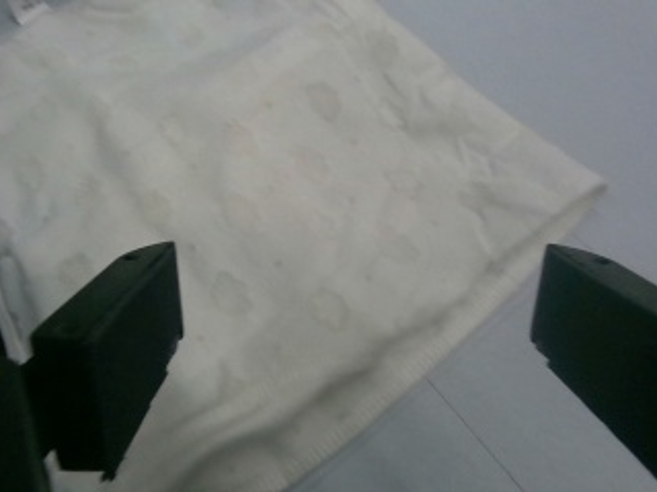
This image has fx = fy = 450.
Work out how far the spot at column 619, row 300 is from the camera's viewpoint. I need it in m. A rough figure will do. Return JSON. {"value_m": 0.07}
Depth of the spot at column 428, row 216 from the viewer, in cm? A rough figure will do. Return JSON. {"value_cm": 20}
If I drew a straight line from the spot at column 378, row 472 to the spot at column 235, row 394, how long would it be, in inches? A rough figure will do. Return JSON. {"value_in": 2}
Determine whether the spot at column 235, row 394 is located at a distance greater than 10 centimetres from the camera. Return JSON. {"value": true}
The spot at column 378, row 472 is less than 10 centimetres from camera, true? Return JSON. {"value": false}
